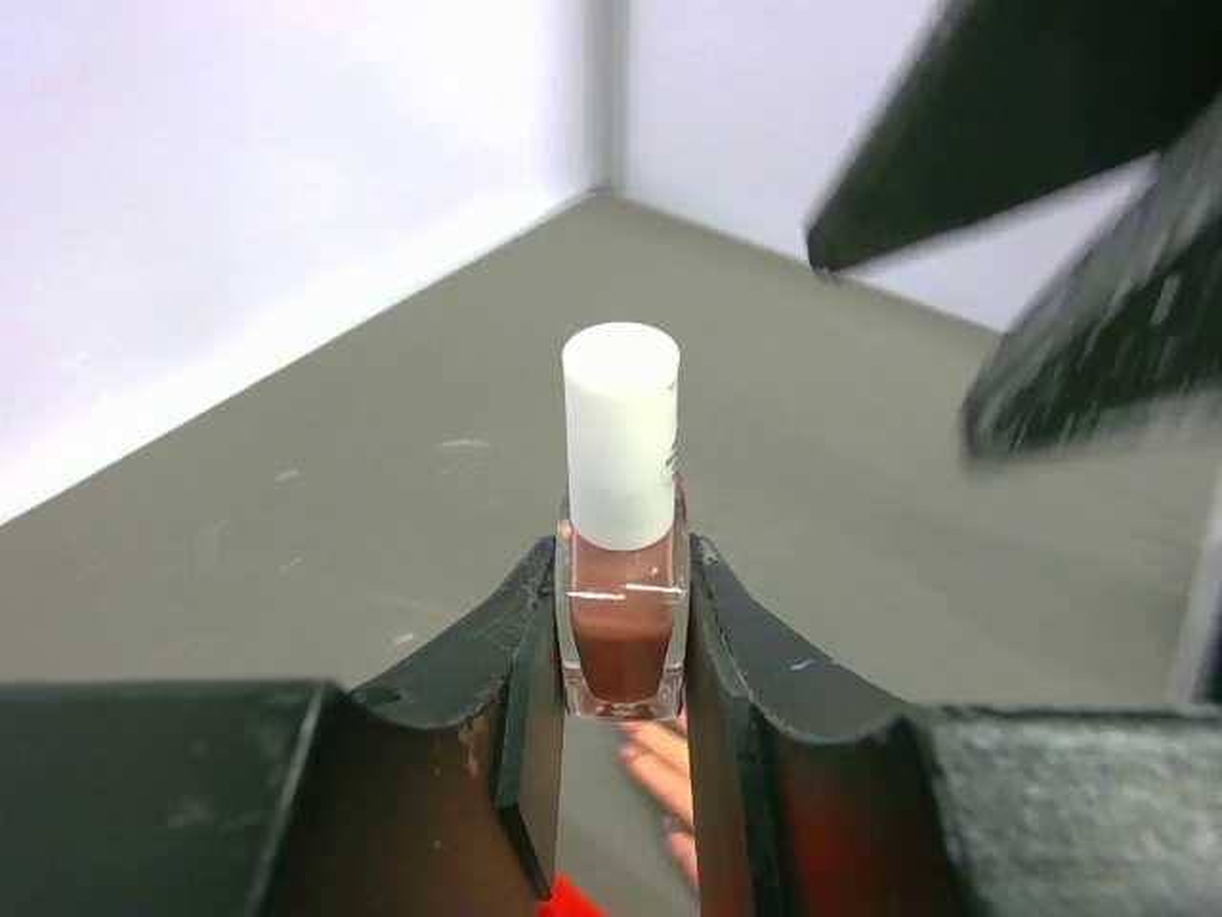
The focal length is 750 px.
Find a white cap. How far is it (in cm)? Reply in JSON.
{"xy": [621, 363], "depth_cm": 9.6}
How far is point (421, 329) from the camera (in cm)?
71.7
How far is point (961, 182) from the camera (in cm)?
14.5
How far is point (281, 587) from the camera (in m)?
0.499
